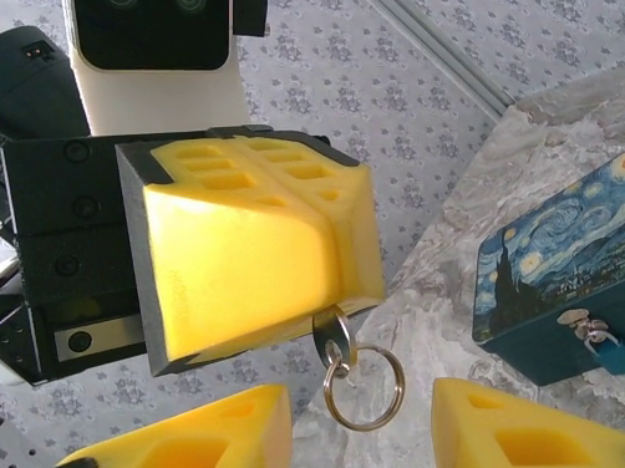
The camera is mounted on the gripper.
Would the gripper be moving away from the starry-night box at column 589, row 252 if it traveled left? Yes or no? yes
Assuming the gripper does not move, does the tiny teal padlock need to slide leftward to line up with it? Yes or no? yes
